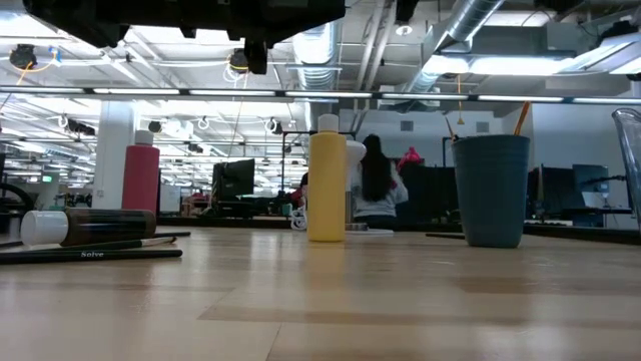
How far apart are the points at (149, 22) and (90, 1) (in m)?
0.043
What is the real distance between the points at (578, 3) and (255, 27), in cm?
33.4
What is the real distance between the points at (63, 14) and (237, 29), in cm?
14.9
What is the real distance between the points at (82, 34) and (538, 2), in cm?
43.9
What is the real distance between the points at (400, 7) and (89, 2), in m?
0.304
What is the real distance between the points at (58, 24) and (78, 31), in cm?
1.5
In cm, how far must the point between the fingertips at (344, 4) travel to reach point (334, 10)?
1.2
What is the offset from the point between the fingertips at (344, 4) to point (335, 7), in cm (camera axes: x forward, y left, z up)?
-0.9, 0.9, -0.7
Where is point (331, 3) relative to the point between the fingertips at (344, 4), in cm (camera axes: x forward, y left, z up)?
-0.9, 1.2, -0.4
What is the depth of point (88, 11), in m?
0.261
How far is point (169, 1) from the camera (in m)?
0.258
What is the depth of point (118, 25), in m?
0.292
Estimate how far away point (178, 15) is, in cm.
27.3
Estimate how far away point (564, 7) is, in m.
0.346
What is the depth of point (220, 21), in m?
0.280
